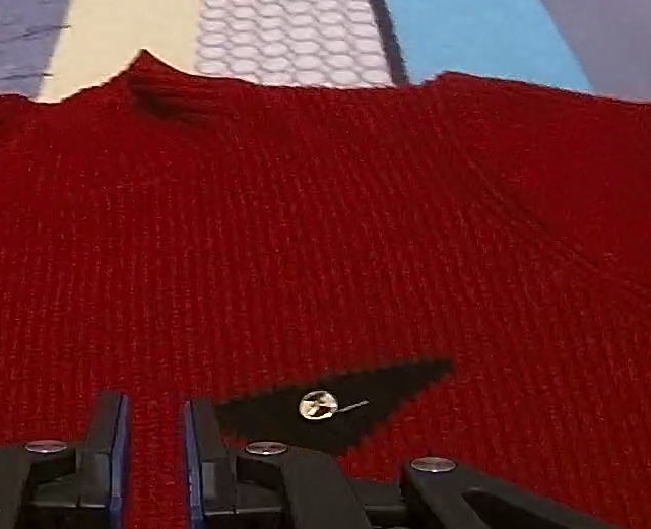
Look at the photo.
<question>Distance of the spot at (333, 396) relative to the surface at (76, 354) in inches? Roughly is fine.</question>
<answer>4 in</answer>
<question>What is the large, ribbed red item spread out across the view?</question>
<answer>A knitted sweater</answer>
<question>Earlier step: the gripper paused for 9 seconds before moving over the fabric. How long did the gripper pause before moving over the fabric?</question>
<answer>It paused for 9 seconds.</answer>
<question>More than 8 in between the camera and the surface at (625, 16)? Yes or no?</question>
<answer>yes</answer>
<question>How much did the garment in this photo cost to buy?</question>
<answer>I can't tell what it cost from the photo.</answer>
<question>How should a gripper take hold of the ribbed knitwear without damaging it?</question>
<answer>Pinch a fold of the fabric gently and lift slowly so the knit doesn't snag or stretch.</answer>
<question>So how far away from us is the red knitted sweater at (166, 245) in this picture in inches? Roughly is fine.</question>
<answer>11 in</answer>
